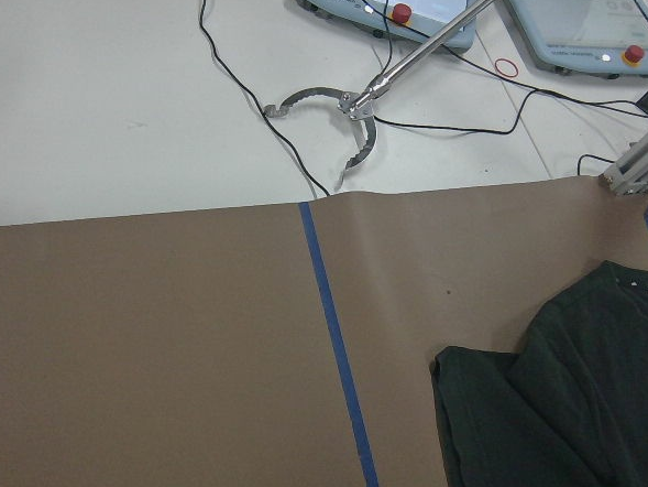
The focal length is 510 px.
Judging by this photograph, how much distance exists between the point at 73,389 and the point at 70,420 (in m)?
0.022

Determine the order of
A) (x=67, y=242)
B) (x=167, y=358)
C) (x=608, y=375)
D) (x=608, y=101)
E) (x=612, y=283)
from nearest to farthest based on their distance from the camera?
(x=167, y=358), (x=67, y=242), (x=608, y=375), (x=612, y=283), (x=608, y=101)

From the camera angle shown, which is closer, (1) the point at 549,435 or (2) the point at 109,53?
(1) the point at 549,435

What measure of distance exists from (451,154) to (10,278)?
0.555m

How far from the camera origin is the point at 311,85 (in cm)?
73.5

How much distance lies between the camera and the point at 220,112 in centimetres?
67.6

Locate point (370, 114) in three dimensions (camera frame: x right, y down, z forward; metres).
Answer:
(0.063, -0.177, 0.699)

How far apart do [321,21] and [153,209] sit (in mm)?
429

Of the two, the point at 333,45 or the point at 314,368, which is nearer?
the point at 314,368

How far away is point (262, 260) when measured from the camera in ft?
1.533

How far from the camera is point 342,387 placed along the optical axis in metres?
0.425

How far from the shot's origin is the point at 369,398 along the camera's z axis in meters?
0.425

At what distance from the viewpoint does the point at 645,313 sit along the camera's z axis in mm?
521

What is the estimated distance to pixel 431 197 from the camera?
54.1 cm

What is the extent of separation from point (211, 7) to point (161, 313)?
542 millimetres

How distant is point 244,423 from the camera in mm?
397

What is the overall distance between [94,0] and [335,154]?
16.32 inches

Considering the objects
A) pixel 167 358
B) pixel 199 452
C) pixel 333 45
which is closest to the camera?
pixel 199 452

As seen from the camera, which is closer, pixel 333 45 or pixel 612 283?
pixel 612 283

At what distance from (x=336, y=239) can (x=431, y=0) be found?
553 millimetres

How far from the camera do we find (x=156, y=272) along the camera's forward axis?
442mm

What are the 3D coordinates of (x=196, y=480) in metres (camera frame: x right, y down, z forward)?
(-0.093, 0.172, 0.371)

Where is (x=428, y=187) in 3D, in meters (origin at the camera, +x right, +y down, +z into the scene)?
(0.140, -0.074, 0.686)
